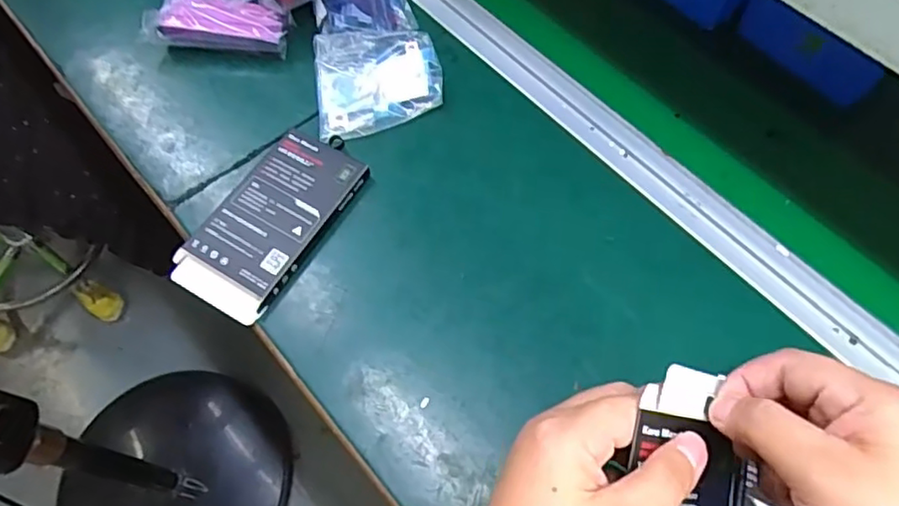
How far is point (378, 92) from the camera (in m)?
0.531
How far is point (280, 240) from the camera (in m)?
0.471
